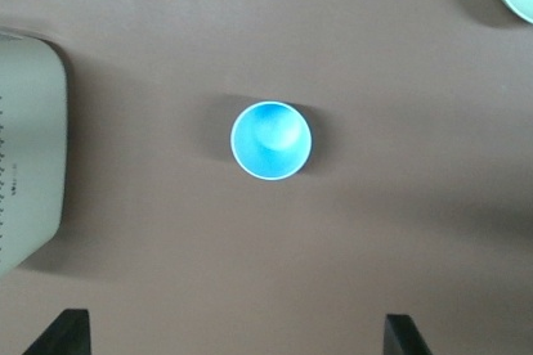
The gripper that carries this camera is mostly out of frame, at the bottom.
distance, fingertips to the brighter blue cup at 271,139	15.8 inches
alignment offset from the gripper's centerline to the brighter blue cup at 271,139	0.5 inches to the right; 1.6 inches up
